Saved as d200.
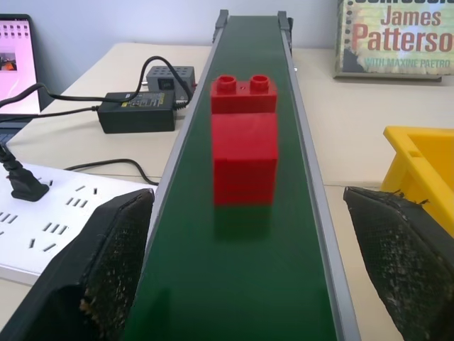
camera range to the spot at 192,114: 0.226 m
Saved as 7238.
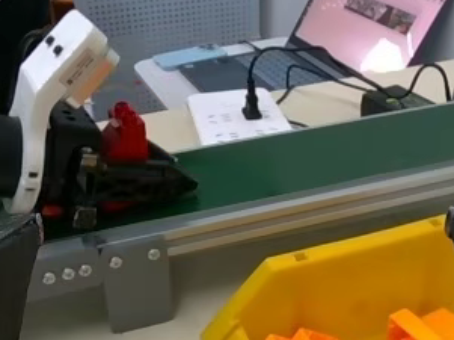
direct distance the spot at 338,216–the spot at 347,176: 0.030 m
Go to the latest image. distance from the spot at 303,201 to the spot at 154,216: 0.095 m
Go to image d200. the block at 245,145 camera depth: 0.133 m
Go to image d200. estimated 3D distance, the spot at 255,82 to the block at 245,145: 0.030 m
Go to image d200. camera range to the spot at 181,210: 0.149 m
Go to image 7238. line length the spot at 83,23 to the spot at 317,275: 0.190 m
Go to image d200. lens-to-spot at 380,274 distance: 0.080 m
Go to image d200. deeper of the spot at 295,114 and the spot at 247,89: the spot at 295,114
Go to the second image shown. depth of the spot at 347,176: 0.401 m
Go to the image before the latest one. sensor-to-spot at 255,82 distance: 0.132 m
